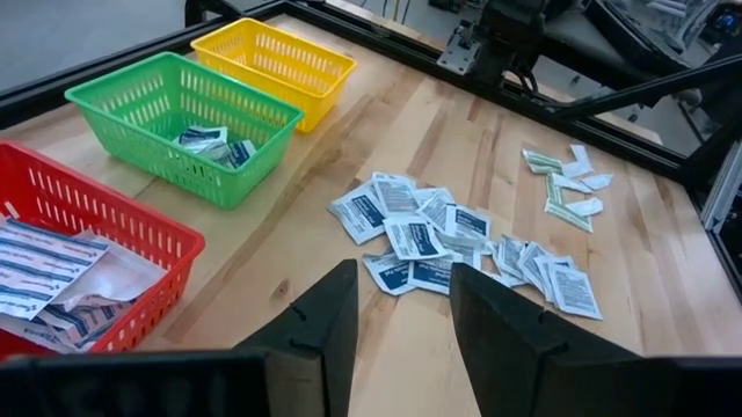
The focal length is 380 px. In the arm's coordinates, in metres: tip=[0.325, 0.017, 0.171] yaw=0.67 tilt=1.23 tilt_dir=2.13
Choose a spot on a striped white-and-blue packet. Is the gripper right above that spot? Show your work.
Striped white-and-blue packet: pixel (48, 258)
Going straight down, the gripper lands: below the picture
Gap right in the picture ≈ -0.171 m
Gap up in the picture ≈ 0.077 m
Picture right, in the arm's axes = (cos(yaw), sin(yaw)) = (cos(0.67), sin(0.67)) = (0.784, 0.621)
Picture up, in the arm's axes = (-sin(yaw), cos(yaw)) = (-0.621, 0.784)
Move = gap right × picture right + gap up × picture up = -0.171 × (0.784, 0.621) + 0.077 × (-0.621, 0.784) = (-0.182, -0.046) m
Goal = tip + move = (0.325, 0.017) + (-0.182, -0.046) = (0.143, -0.029) m
Distance to move = √((-0.182)² + (-0.046)²) = 0.188 m
Lined up (within 0.02 m)? 0.188 ≥ 0.02, so no
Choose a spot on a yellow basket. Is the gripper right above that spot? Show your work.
Yellow basket: pixel (284, 65)
Going straight down, the gripper lands: below the picture
Gap right in the picture ≈ -0.097 m
Gap up in the picture ≈ 0.414 m
Picture right, in the arm's axes = (cos(yaw), sin(yaw)) = (cos(0.67), sin(0.67)) = (0.784, 0.621)
Picture up, in the arm's axes = (-sin(yaw), cos(yaw)) = (-0.621, 0.784)
Move = gap right × picture right + gap up × picture up = -0.097 × (0.784, 0.621) + 0.414 × (-0.621, 0.784) = (-0.333, 0.264) m
Goal = tip + move = (0.325, 0.017) + (-0.333, 0.264) = (-0.008, 0.281) m
Distance to move = √((-0.333)² + 0.264²) = 0.425 m
Lined up (within 0.02 m)? 0.425 ≥ 0.02, so no
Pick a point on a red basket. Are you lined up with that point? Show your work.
Red basket: pixel (60, 202)
Going straight down, the gripper lands: below the picture
Gap right in the picture ≈ -0.189 m
Gap up in the picture ≈ 0.120 m
Picture right, in the arm's axes = (cos(yaw), sin(yaw)) = (cos(0.67), sin(0.67)) = (0.784, 0.621)
Picture up, in the arm's axes = (-sin(yaw), cos(yaw)) = (-0.621, 0.784)
Move = gap right × picture right + gap up × picture up = -0.189 × (0.784, 0.621) + 0.120 × (-0.621, 0.784) = (-0.223, -0.023) m
Goal = tip + move = (0.325, 0.017) + (-0.223, -0.023) = (0.102, -0.006) m
Distance to move = √((-0.223)² + (-0.023)²) = 0.224 m
Lined up (within 0.02 m)? 0.224 ≥ 0.02, so no
